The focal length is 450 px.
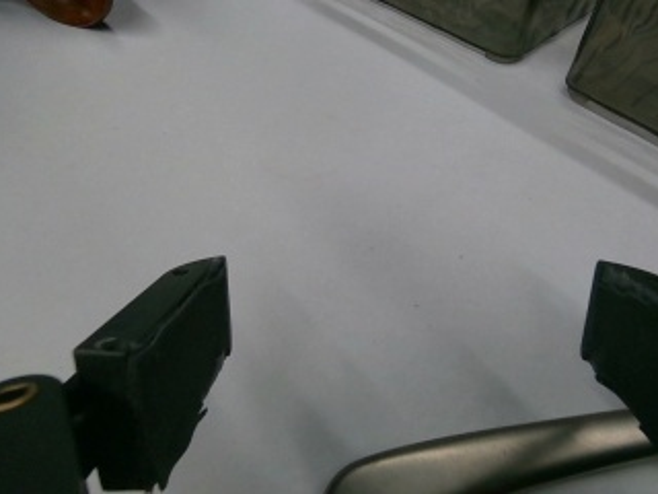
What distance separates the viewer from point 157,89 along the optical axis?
0.685 ft

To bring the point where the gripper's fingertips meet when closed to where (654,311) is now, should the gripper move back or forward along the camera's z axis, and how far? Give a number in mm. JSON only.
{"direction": "back", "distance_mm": 41}

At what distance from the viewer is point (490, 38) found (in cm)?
19.8

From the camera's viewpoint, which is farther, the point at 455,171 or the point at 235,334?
the point at 455,171

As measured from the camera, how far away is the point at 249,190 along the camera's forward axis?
16.5 cm

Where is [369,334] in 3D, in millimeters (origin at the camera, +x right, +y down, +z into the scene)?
(12, 25, 127)

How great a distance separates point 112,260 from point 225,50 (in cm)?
12.7

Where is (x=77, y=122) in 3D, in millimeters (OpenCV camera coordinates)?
(-107, -53, 198)

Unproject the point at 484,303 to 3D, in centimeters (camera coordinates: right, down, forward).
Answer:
(4.6, 1.7, 12.9)

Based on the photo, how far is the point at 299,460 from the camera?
0.357 feet

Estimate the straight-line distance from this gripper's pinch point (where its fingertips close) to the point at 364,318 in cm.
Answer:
2.4

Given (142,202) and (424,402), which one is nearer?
(424,402)

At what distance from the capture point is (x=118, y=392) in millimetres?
59

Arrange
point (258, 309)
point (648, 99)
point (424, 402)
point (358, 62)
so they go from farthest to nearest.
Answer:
point (358, 62), point (648, 99), point (258, 309), point (424, 402)

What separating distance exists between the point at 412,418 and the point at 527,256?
64mm

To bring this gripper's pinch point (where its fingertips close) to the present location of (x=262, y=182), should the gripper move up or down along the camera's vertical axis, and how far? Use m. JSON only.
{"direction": "up", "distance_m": 0.030}

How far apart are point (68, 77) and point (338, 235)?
6.45 inches

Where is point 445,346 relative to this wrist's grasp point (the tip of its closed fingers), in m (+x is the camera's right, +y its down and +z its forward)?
(0.015, 0.021, 0.011)

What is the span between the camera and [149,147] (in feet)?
0.604

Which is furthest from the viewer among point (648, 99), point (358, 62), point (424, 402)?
point (358, 62)

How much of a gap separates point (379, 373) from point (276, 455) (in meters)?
0.033

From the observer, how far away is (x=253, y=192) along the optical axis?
164 mm

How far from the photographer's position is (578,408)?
10.9 cm

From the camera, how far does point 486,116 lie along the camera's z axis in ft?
0.590

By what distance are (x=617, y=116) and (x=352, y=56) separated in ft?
0.391

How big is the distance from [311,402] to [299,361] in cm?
1.2

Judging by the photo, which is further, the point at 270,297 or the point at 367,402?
the point at 270,297
